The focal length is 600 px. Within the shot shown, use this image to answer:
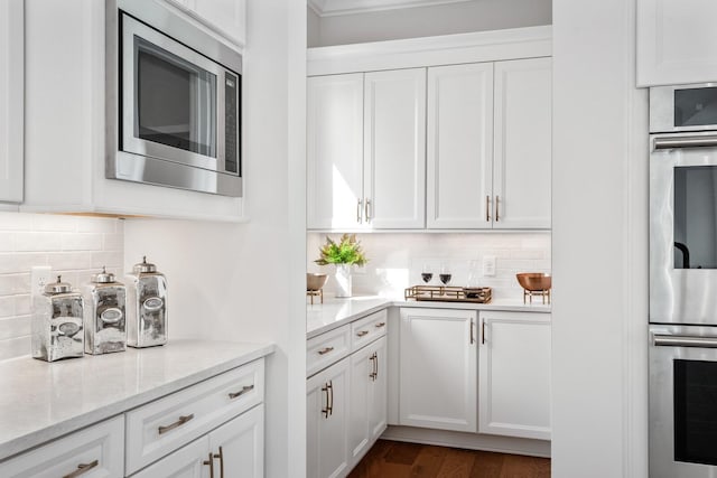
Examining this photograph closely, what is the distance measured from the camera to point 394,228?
3768 mm

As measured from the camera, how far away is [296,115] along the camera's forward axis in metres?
2.10

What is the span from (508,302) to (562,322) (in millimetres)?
1466

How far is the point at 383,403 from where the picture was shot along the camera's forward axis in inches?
141

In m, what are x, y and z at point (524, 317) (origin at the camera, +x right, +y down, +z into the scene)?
(0.95, 0.45, 3.41)

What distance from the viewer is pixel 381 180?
380 cm

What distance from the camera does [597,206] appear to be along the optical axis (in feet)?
7.05

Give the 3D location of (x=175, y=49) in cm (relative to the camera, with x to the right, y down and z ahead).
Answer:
(-53, -55, 172)

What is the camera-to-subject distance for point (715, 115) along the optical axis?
2012 millimetres

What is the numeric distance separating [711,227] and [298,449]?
5.33ft

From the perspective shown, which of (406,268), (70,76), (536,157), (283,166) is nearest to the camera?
(70,76)

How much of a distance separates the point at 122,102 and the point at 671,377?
195 centimetres

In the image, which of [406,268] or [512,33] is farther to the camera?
[406,268]

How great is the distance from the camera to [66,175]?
1.45m

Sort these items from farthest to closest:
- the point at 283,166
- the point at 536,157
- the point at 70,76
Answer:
the point at 536,157 > the point at 283,166 > the point at 70,76

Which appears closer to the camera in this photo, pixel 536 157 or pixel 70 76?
pixel 70 76

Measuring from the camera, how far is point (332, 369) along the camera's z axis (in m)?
2.75

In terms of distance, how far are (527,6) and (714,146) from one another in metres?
2.32

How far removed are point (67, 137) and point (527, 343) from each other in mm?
2713

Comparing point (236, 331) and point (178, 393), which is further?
point (236, 331)

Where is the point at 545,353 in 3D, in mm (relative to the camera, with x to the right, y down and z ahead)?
(1061, 650, 3385)

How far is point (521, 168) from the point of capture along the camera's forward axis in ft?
11.5

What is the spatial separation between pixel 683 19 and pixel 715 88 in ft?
0.85
